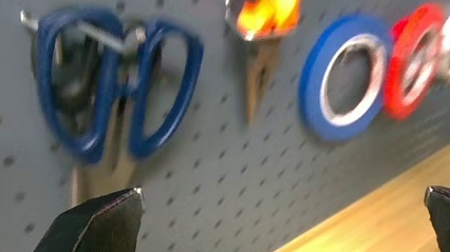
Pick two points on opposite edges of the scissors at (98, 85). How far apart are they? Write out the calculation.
True span ~ 8.2 cm
Opposite edges: (38, 85), (194, 85)
Span in pixels = 194 - 38 = 156 px
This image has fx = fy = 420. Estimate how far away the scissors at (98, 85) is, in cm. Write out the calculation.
Depth = focal length * true span / span in pixels = 420 * 8.2 / 156 = 22.1 cm
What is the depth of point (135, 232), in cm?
10.1
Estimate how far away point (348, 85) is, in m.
0.38
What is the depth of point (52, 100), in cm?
19.8
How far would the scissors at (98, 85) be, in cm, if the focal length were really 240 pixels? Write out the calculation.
Depth = focal length * true span / span in pixels = 240 * 8.2 / 156 = 12.6 cm
